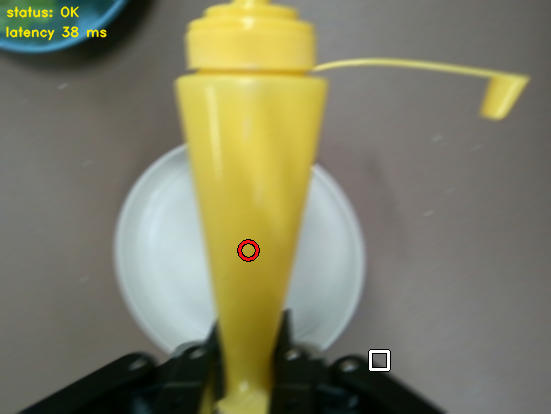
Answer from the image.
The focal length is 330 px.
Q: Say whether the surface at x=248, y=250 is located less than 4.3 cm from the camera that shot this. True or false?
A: False.
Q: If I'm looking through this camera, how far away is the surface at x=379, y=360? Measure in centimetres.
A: 28.8
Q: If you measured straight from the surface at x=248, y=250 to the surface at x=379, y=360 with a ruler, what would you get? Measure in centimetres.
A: 24.5
